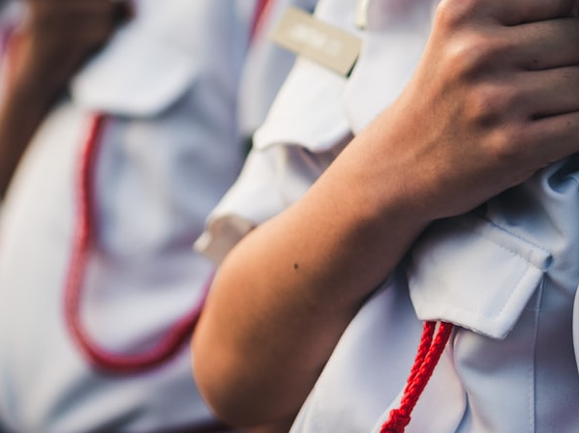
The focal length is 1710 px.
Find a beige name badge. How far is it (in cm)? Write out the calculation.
Position in the image: (318, 41)
Endpoints: (279, 23), (355, 59)
Span in pixels = √((355 - 279)² + (59 - 23)²) = 84 px
Real span ≈ 5.1 cm
Distance from the camera = focal length × real span / span in pixels = 1710 × 5.1 / 84 = 103.8 cm
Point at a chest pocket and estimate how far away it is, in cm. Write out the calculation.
Position in the image: (136, 76)
Endpoints: (71, 90), (200, 63)
Span in pixels = √((200 - 71)² + (90 - 63)²) = 132 px
Real span ≈ 10.3 cm
Distance from the camera = focal length × real span / span in pixels = 1710 × 10.3 / 132 = 133.4 cm
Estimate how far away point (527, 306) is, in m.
0.831
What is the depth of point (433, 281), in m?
0.868
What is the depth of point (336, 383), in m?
0.886
